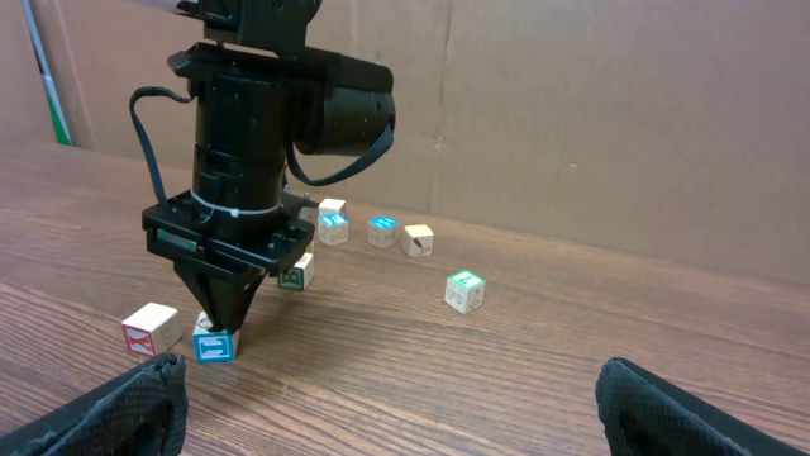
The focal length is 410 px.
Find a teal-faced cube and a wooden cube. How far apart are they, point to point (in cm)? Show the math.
Teal-faced cube: pixel (299, 278), depth ≈ 43.8 cm
Wooden cube: pixel (384, 226), depth ≈ 53.4 cm
Difference across the image ≈ 10.3 cm
Depth difference = 53.4 − 43.8 = 9.6 cm
Straight-line distance = √(difference across the image² + depth difference²) = √(10.3² + 9.6²) = 14.1 cm
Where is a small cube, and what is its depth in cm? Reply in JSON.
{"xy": [153, 329], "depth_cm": 33.1}
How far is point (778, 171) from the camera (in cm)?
48.7
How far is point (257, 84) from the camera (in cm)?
23.3
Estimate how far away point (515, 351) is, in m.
0.379
